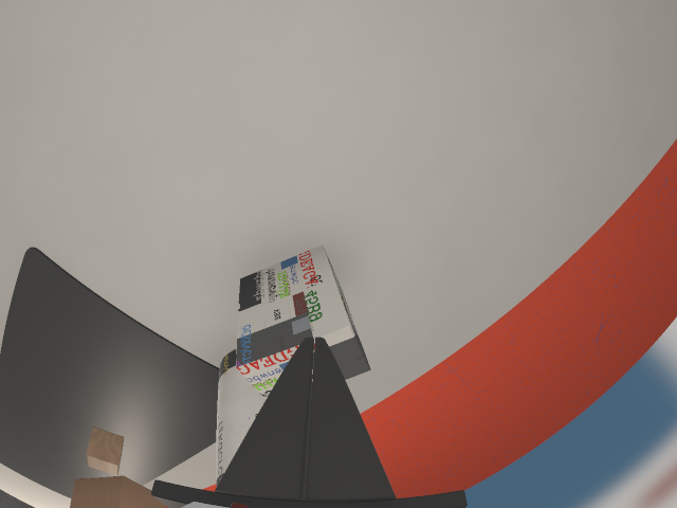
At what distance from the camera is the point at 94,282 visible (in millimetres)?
201

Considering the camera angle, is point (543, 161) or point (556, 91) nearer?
point (556, 91)

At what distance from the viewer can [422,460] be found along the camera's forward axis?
7.425ft

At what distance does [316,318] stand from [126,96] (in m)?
0.168

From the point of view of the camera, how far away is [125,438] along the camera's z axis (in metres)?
0.301

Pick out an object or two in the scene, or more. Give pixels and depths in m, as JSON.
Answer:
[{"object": "block", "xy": [105, 451], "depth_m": 0.267}, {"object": "box", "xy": [293, 315], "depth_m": 0.176}]

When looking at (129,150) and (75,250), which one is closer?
(129,150)

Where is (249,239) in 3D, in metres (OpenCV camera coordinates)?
(-0.059, -0.009, 0.213)

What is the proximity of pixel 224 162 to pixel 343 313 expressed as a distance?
0.111 metres

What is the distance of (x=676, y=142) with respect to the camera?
1.193m

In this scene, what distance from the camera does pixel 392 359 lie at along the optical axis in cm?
30.6

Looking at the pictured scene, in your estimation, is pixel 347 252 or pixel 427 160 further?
pixel 347 252

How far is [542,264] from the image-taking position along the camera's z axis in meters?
0.288

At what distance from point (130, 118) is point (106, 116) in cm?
1.7

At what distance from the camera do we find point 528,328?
5.251 ft

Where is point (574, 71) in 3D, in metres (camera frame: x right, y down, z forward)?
(0.192, -0.148, 0.191)

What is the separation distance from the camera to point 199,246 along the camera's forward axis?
207 millimetres

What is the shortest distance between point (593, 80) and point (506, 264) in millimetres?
189
